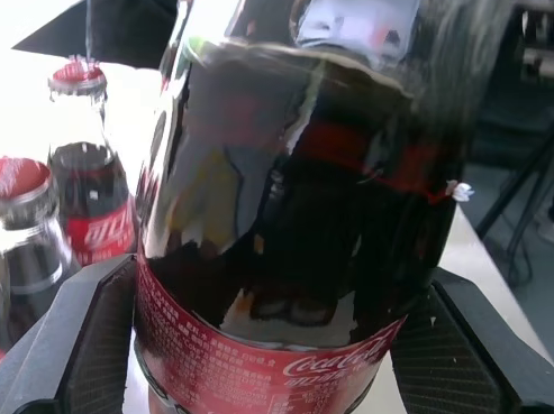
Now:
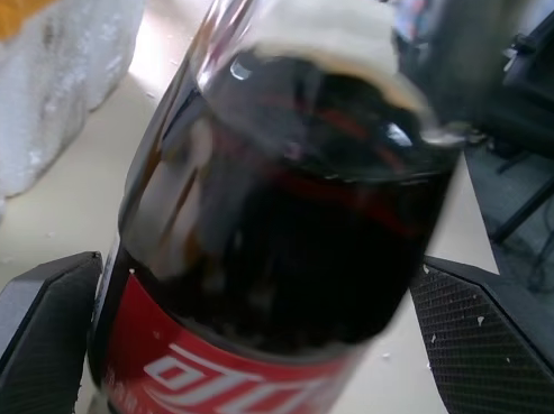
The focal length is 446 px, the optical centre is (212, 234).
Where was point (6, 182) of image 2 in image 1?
out of view
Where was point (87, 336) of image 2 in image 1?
on the gripper
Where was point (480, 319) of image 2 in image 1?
on the gripper
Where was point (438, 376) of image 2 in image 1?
on the gripper
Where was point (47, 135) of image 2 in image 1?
out of view
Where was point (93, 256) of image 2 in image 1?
on the gripper
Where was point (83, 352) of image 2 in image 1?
on the gripper
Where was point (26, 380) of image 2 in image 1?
on the gripper
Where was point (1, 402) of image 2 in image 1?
on the gripper
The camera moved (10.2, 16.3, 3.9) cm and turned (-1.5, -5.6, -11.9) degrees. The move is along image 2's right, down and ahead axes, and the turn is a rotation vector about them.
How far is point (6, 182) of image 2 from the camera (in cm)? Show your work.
In image 1: out of view, so can't triangulate
Estimated depth ≈ 17.9 cm
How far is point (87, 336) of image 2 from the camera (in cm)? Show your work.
In image 1: it moves with the camera, so can't triangulate
Estimated depth ≈ 8.7 cm
